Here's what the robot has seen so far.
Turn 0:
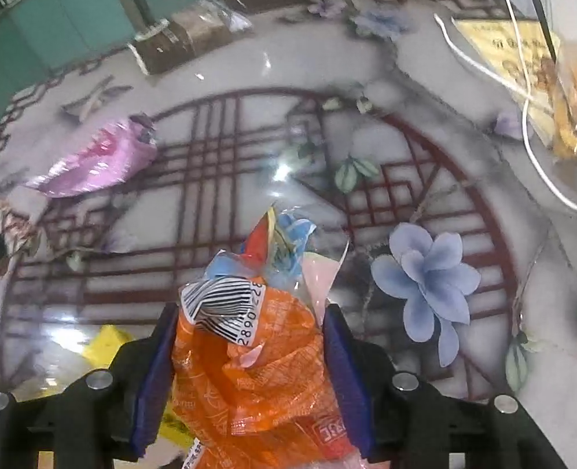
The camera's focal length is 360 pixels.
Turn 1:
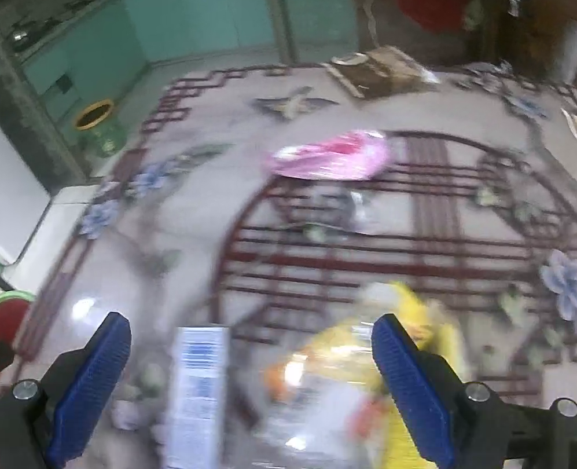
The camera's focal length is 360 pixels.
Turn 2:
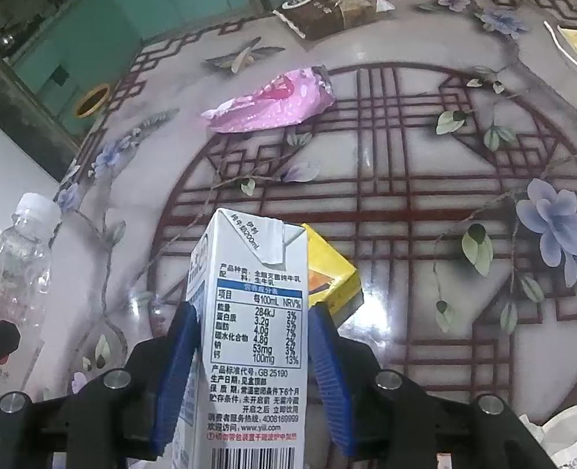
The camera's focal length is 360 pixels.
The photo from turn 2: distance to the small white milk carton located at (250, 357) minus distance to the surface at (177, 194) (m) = -0.257
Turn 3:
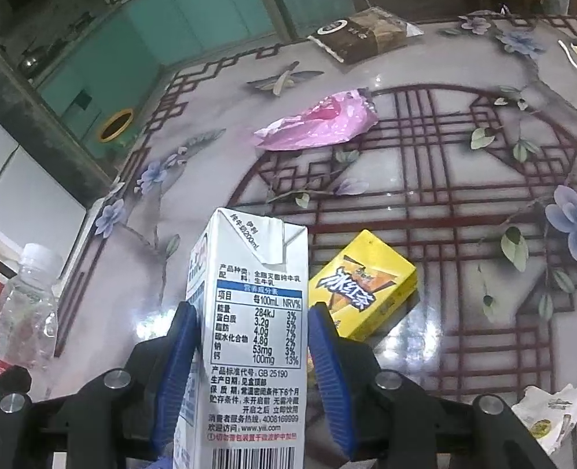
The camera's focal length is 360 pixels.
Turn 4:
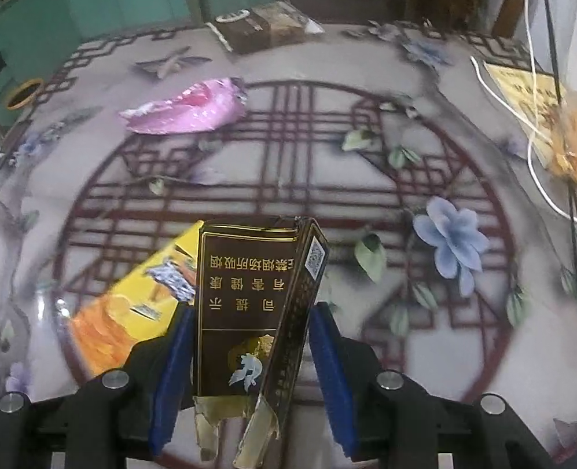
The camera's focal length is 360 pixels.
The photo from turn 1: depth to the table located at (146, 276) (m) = 0.364
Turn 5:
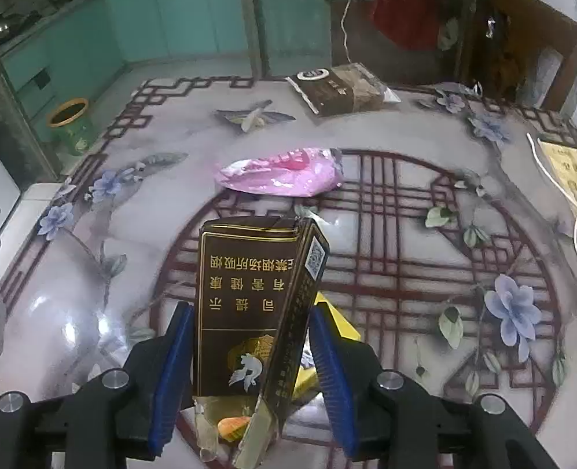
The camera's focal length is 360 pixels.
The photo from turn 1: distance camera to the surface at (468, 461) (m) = 0.057
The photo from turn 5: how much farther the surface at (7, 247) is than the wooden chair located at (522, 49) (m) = 0.752
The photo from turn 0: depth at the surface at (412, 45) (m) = 0.342
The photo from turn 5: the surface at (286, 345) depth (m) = 0.116
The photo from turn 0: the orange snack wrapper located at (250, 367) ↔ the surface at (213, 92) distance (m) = 0.322
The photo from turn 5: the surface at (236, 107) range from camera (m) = 0.558
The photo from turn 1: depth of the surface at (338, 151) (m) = 0.402
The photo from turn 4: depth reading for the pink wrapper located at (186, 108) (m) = 0.364
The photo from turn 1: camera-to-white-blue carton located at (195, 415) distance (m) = 0.220
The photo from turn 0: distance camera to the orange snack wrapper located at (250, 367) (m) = 0.104
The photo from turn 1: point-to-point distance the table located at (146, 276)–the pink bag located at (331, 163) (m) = 0.244
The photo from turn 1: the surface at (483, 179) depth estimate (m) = 0.381
